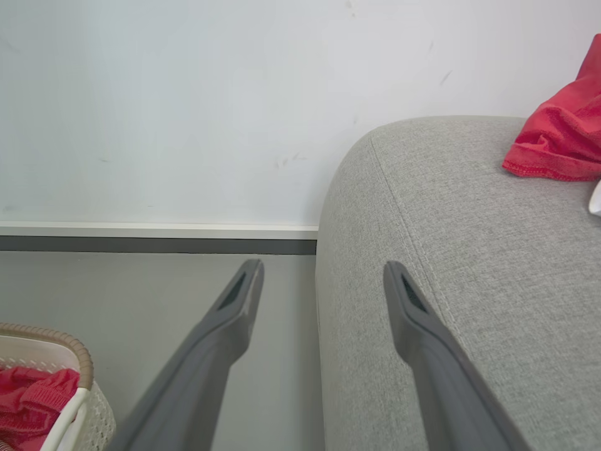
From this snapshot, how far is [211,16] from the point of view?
39.1 centimetres

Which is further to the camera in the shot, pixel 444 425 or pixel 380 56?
pixel 380 56

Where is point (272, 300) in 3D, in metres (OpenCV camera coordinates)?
(-0.049, 0.132, 0.539)

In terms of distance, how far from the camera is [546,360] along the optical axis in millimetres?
108

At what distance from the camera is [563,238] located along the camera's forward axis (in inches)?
5.84

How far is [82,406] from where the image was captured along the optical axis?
10.71 inches

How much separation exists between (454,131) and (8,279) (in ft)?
2.372

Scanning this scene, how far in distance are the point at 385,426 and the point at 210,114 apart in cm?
44.7

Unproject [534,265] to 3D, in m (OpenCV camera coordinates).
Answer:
(0.117, 0.019, 0.141)

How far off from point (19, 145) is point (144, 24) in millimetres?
278

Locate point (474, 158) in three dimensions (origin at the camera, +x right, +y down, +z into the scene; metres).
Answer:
(0.131, -0.051, 0.223)

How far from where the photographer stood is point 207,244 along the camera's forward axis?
60.7cm

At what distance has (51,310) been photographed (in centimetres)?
50.2

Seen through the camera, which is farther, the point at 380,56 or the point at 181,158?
the point at 181,158

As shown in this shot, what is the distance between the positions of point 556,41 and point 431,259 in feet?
1.454

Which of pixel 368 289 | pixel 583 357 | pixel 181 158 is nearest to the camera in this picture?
pixel 583 357

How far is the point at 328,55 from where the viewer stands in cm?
41.3

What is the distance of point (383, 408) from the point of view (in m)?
0.142

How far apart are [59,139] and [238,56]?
0.981 feet

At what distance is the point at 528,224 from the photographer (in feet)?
0.529

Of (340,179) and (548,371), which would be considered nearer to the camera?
(548,371)

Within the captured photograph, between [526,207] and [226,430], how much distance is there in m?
0.401

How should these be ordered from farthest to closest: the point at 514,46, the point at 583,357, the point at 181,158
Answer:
the point at 181,158
the point at 514,46
the point at 583,357
